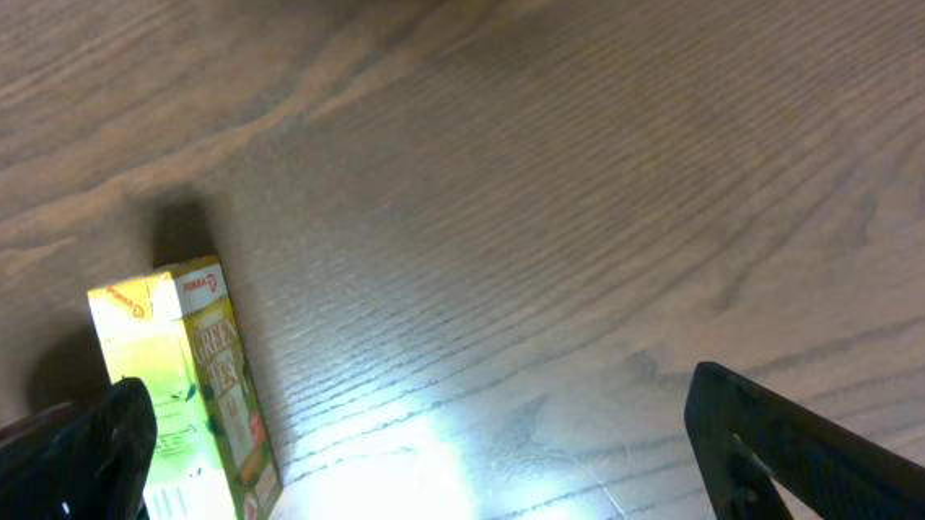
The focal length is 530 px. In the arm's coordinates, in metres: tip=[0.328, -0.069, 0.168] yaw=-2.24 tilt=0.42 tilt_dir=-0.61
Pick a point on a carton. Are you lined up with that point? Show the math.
Carton: at (162, 313)
Where the gripper would land: (418, 289)
Error right in the image ≈ -0.107 m
Error up in the image ≈ -0.005 m
Image right, in the arm's axes = (cos(yaw), sin(yaw)) = (cos(-2.24), sin(-2.24)) = (-0.620, -0.784)
Image up, in the arm's axes = (-sin(yaw), cos(yaw)) = (0.784, -0.620)
Move = error right * image right + error up * image up = -0.107 * (-0.620, -0.784) + (-0.005) * (0.784, -0.620) = (0.062, 0.087) m
New position = tip + move = (0.328, -0.069) + (0.062, 0.087) = (0.390, 0.018) m
Length of the move = sqrt(0.062^2 + 0.087^2) = 0.107 m
Lined up (within 0.02 m)? 0.107 >= 0.02, so no
